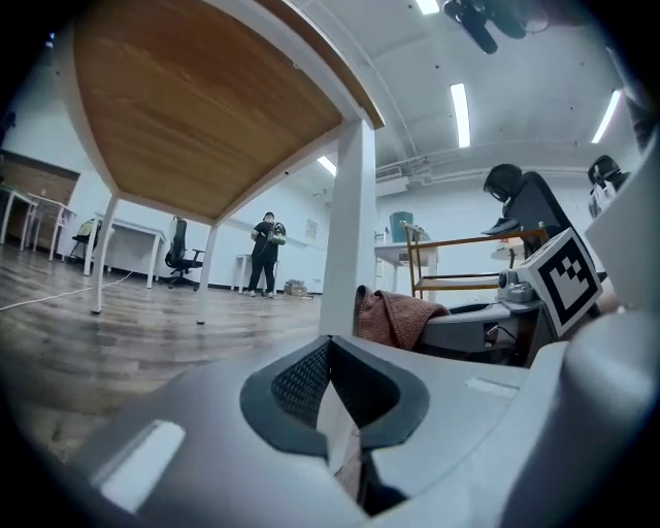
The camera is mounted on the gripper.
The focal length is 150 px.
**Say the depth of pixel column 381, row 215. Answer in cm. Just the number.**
399.6

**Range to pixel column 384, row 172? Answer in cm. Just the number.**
323.3

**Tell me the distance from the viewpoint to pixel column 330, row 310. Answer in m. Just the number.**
0.192

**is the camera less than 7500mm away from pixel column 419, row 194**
yes

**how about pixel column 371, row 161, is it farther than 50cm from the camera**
no

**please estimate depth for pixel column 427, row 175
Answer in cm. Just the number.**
282.3

